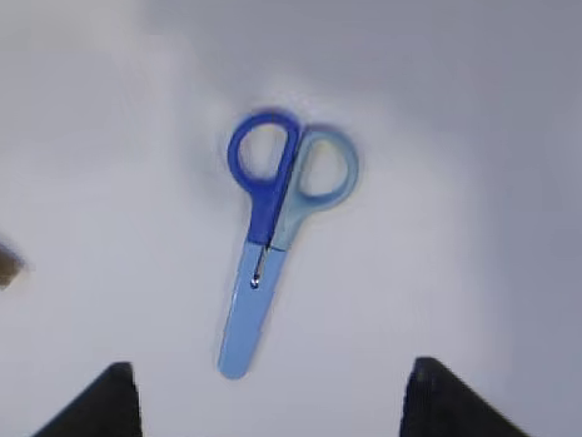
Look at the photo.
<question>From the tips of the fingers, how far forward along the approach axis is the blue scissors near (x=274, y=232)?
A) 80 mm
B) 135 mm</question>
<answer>B)</answer>
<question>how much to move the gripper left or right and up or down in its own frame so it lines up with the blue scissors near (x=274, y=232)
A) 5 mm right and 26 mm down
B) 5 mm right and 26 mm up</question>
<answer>A)</answer>
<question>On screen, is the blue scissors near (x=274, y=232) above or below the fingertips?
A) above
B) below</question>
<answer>A)</answer>
